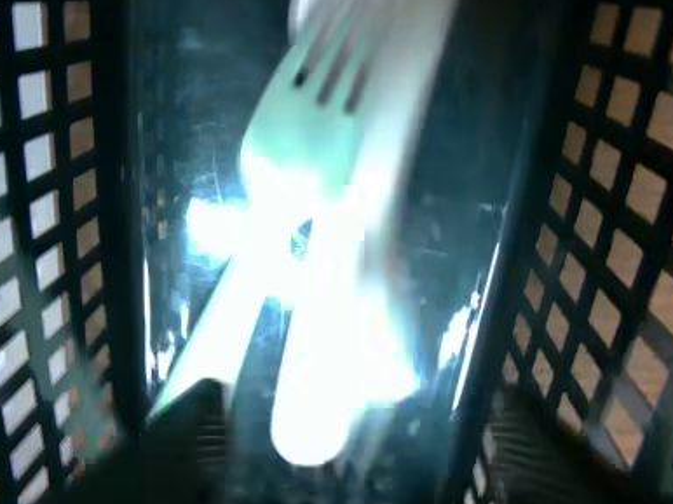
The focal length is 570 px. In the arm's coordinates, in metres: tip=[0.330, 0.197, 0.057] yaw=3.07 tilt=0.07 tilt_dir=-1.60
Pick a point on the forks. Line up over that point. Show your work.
Forks: at (328, 238)
Going straight down, the gripper lands at: (360, 289)
Gap right in the picture ≈ -0.007 m
Gap up in the picture ≈ 0.018 m
Picture right, in the arm's axes = (cos(yaw), sin(yaw)) = (cos(3.07), sin(3.07)) = (-0.997, 0.072)
Picture up, in the arm's axes = (-sin(yaw), cos(yaw)) = (-0.072, -0.997)
Move = gap right × picture right + gap up × picture up = -0.007 × (-0.997, 0.072) + 0.018 × (-0.072, -0.997) = (0.006, -0.018) m
Goal = tip + move = (0.330, 0.197) + (0.006, -0.018) = (0.336, 0.179) m
Length of the move = √(0.006² + (-0.018)²) = 0.019 m
Already lined up (within 0.02 m)? 0.019 < 0.02, so yes
